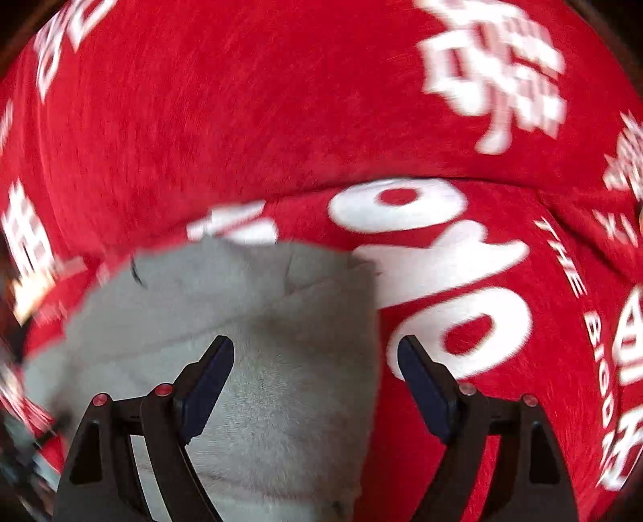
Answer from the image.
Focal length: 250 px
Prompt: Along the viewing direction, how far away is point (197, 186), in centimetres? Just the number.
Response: 20.6

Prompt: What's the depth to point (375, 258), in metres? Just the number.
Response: 0.179

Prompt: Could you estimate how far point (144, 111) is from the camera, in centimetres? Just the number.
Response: 13.3

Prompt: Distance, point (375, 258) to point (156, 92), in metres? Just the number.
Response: 0.220

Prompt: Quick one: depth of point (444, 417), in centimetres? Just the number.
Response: 6.2

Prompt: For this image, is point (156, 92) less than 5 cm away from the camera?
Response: no

